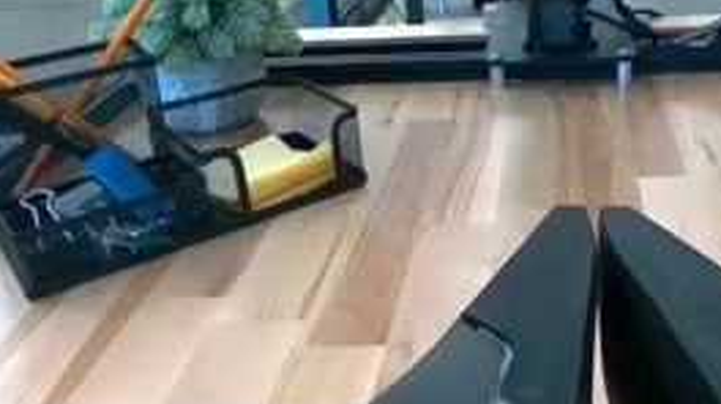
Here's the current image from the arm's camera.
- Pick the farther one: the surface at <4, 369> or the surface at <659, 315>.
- The surface at <4, 369>.
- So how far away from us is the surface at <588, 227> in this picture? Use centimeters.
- Around 9.5 cm.
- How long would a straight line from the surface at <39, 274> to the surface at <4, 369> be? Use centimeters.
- Around 6.7 cm.
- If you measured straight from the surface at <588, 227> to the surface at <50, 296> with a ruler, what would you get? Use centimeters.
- Around 46.6 cm.
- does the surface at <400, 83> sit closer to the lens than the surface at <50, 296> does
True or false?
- False.
